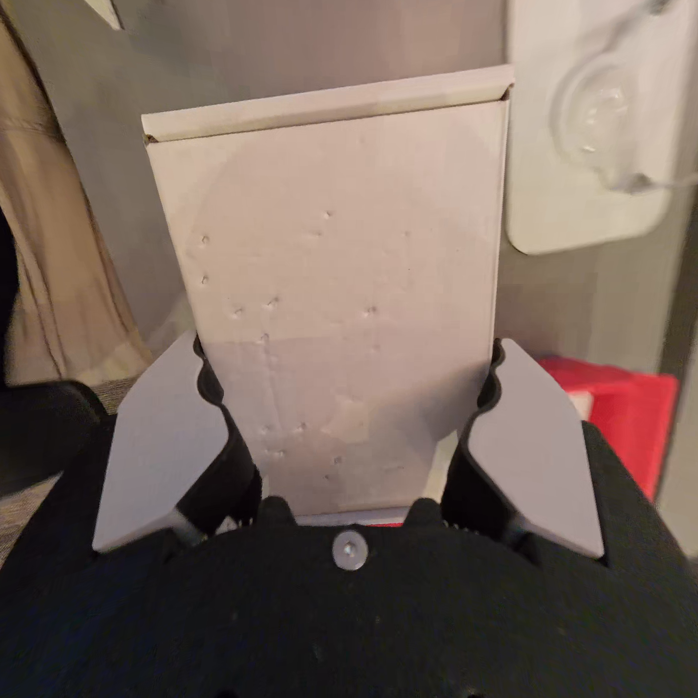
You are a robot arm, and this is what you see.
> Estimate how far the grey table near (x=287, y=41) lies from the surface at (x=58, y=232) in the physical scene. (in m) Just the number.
0.253
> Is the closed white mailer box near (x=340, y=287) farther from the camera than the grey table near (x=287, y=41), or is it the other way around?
grey table
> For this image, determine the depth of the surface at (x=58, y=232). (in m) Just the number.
0.261
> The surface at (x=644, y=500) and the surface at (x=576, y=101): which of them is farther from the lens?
surface at (x=576, y=101)
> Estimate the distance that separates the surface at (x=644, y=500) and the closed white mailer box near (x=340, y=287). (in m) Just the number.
0.090
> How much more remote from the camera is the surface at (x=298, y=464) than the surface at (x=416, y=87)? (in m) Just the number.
0.047
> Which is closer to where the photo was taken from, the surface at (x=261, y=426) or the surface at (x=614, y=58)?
surface at (x=261, y=426)
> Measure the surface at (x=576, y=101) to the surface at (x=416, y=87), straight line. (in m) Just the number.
0.299
